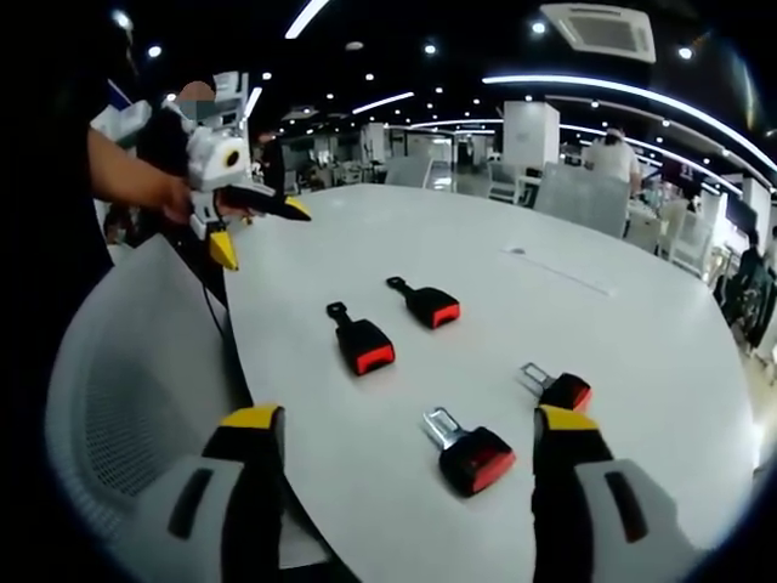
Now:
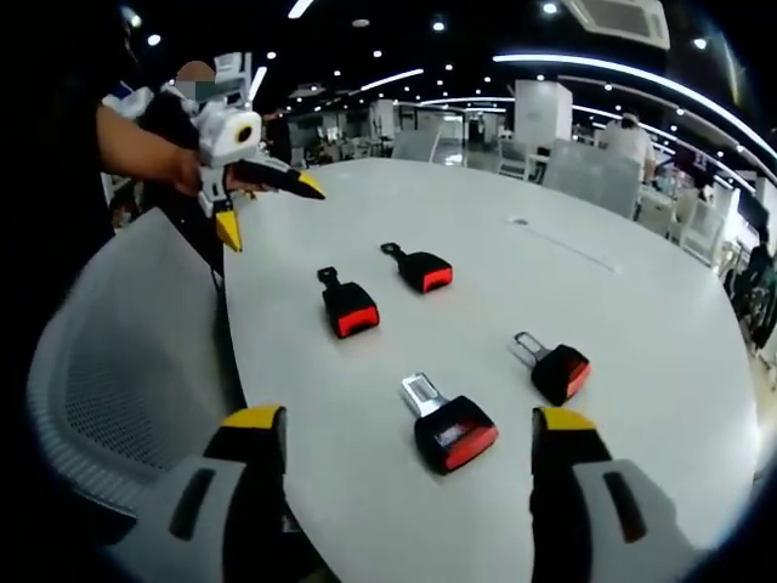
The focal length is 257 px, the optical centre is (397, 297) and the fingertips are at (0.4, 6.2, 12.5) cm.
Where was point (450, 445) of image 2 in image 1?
[474, 471]
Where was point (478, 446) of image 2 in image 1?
[499, 470]
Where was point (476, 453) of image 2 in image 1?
[497, 477]
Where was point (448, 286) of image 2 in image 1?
[456, 320]
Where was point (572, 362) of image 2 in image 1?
[575, 388]
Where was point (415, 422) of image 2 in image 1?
[440, 453]
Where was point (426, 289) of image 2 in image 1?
[436, 325]
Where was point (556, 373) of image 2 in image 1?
[561, 399]
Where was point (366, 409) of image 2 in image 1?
[390, 443]
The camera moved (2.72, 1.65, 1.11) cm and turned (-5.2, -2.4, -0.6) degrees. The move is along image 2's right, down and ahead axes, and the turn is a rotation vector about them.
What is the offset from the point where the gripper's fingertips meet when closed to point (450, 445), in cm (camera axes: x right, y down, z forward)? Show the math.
Same point in image 1: (474, 471)
Lens distortion: too large to triangulate
Estimated depth ≈ 14.9 cm
Right of the camera ≈ 3.6 cm
Down from the camera ≈ 10.0 cm
From the fingertips = (right, down, depth) - fingertips = (3.6, 10.0, 14.9) - (0.4, 6.2, 12.5) = (3.2, 3.8, 2.4) cm
If I closed now, would that point be between the fingertips? no
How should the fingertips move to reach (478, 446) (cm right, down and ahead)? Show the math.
Same point in image 1: (499, 470)
Lens distortion: too large to triangulate
Estimated depth ≈ 15.1 cm
Right of the camera ≈ 5.7 cm
Down from the camera ≈ 10.5 cm
From the fingertips = (right, down, depth) - fingertips = (5.7, 10.5, 15.1) - (0.4, 6.2, 12.5) = (5.3, 4.3, 2.6) cm
If I closed now, would that point be between the fingertips? no
